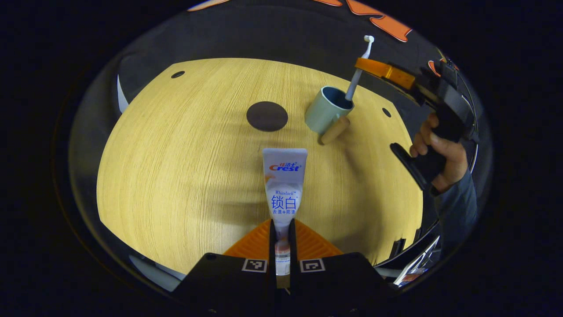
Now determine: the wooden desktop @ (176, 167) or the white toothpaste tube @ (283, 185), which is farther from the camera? the wooden desktop
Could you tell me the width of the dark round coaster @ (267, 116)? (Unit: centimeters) 11.5 centimeters
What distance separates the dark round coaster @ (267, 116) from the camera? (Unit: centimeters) 36.2 centimeters
